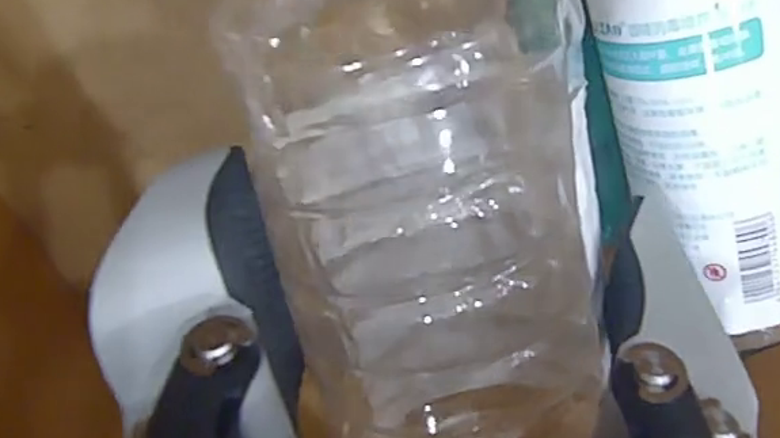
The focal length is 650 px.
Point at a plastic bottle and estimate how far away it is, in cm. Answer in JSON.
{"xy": [406, 42], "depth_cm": 8.7}
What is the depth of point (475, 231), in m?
0.099
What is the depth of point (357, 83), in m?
0.089
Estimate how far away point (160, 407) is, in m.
0.083
